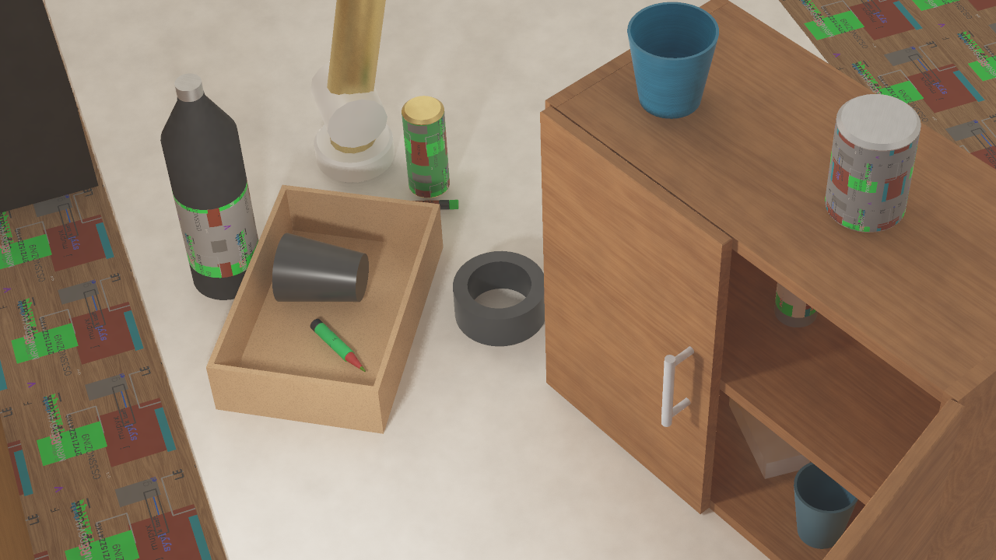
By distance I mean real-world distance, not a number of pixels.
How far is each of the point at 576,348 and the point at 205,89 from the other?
2.513ft

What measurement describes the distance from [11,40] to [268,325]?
141.3 cm

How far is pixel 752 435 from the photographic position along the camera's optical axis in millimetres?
1967

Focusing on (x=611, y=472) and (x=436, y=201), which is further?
(x=436, y=201)

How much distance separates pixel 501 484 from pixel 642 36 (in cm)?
53.6

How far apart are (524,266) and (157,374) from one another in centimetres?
133.4

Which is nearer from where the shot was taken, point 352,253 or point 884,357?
point 884,357

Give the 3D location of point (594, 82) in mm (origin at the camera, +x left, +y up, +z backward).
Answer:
(-97, 198, -1800)

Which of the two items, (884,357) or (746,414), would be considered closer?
(884,357)

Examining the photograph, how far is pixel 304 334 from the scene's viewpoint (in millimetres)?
2145

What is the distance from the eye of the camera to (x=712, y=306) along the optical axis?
1707mm

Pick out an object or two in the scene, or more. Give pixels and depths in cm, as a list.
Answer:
- cup (671, 39): 177.0 cm
- can (871, 162): 157.7 cm

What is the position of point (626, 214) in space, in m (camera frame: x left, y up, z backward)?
(-0.125, 0.064, -1.744)

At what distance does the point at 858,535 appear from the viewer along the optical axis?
1.42 m

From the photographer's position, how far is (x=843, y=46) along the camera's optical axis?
3.86 metres

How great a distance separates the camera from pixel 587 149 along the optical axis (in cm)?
173.9

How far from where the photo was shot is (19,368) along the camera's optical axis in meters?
3.31

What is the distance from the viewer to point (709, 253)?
5.460 ft
